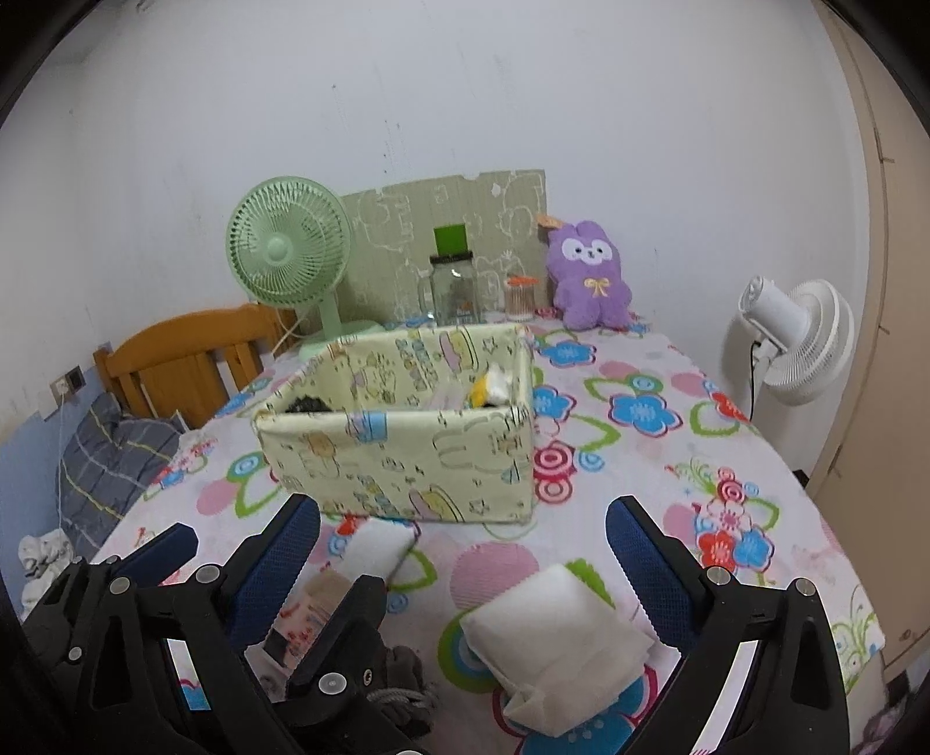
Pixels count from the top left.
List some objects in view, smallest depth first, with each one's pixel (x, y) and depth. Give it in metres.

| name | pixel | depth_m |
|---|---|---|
| folded white cloth | [562, 655] | 0.132 |
| green desk fan | [289, 239] | 0.434 |
| purple plush toy | [584, 265] | 0.539 |
| glass jar | [451, 283] | 0.546 |
| green patterned board | [393, 226] | 0.633 |
| wooden headboard | [170, 366] | 0.771 |

